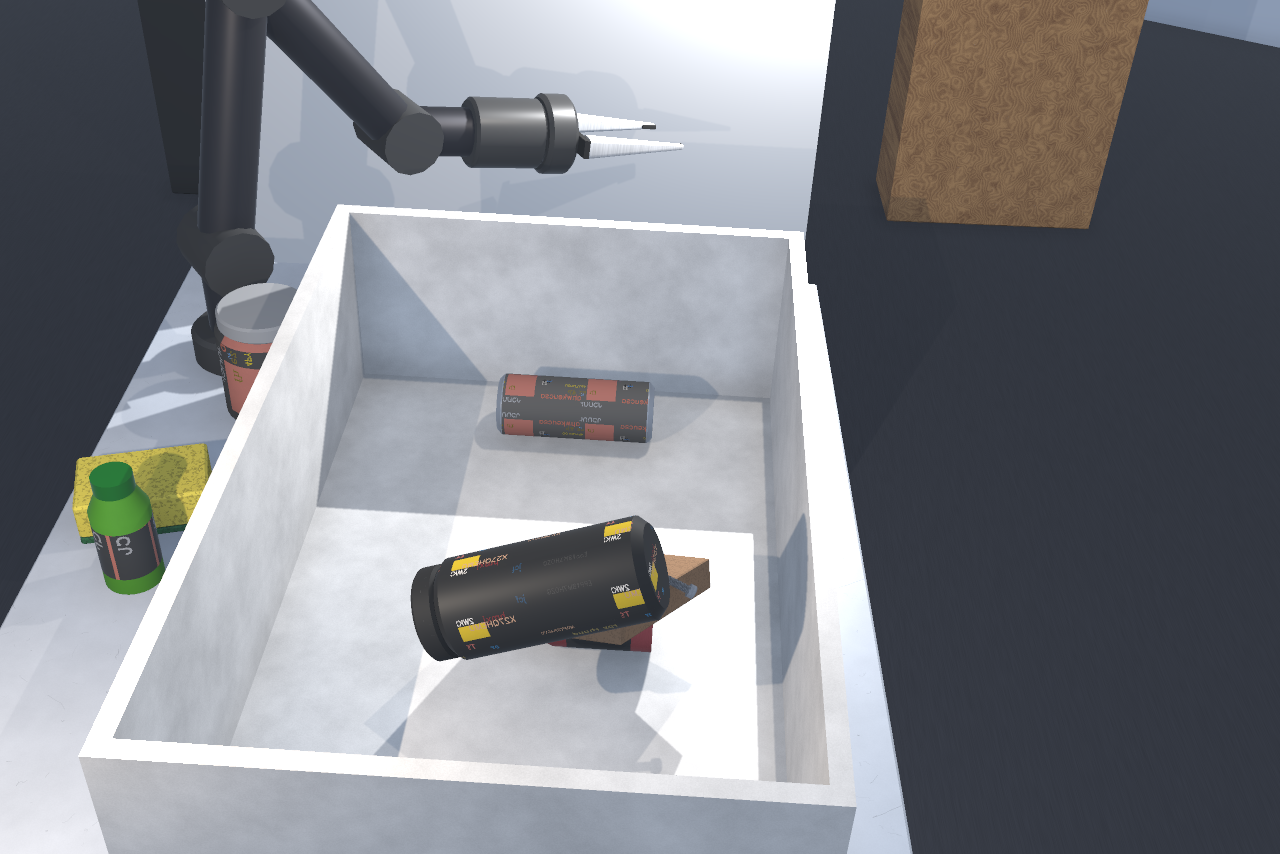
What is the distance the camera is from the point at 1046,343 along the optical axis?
2.654 m

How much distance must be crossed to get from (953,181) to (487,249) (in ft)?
6.443

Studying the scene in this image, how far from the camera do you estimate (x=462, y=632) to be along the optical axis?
0.843 metres

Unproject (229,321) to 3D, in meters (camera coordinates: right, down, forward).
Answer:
(-0.342, -0.088, 1.161)

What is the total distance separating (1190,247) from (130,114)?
2.429 m

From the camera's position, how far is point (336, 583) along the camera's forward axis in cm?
106.2

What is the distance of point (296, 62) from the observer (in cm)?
120.6

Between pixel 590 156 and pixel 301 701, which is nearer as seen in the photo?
pixel 301 701

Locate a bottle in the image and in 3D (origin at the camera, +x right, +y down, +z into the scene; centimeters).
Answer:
(124, 530), at (-37.5, 7.5, 101.2)

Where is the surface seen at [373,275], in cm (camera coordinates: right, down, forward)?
(-23.4, -13.3, 122.0)

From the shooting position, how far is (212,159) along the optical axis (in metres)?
1.172

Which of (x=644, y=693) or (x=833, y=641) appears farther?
(x=644, y=693)

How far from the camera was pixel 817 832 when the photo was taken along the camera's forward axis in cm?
72.3

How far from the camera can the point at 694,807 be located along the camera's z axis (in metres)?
0.716

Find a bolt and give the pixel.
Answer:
[683,587]

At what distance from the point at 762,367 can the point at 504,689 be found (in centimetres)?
41.9

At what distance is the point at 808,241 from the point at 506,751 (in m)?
2.131

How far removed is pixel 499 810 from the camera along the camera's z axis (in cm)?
72.5

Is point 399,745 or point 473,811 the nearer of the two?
point 473,811
